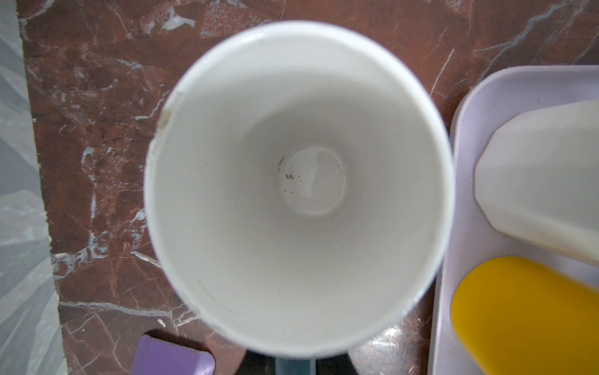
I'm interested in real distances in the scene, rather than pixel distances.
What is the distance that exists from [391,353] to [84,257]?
0.891ft

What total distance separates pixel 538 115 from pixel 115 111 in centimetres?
28.9

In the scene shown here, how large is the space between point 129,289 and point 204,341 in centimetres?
7.8

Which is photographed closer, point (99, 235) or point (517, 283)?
point (517, 283)

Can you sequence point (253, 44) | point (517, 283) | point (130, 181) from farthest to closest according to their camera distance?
1. point (130, 181)
2. point (517, 283)
3. point (253, 44)

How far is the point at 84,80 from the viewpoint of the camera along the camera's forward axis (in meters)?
0.165

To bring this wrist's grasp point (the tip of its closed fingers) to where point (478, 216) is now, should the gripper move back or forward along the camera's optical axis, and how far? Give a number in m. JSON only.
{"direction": "forward", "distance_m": 0.059}

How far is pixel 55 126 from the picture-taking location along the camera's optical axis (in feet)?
0.563

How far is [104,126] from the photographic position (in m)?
0.168

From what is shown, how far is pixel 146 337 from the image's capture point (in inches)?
7.21

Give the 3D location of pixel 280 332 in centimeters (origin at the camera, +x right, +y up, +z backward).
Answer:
(-0.5, -3.6, -5.6)

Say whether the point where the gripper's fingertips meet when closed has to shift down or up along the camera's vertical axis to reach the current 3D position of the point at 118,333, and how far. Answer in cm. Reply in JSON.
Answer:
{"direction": "down", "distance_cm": 7.3}

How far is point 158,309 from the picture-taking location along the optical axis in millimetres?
183

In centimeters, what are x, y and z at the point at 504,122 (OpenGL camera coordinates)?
(14.2, 4.2, -14.5)

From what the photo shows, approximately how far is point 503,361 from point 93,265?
0.303 meters

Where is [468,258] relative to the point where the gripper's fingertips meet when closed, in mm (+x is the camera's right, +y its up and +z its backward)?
(128, 1, -64)

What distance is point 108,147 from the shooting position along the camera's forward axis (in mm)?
170

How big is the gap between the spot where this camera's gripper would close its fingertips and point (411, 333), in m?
0.131

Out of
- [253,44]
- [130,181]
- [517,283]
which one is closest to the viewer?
[253,44]

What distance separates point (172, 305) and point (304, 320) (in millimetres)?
175

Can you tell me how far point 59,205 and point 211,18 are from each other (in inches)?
7.60

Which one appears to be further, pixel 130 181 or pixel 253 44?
pixel 130 181

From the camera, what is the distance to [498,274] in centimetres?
14.4

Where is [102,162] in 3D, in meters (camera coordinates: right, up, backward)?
(-0.160, 0.019, -0.172)

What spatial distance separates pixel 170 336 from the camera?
0.185 meters

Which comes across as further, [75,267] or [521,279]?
[75,267]

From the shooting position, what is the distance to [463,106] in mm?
132
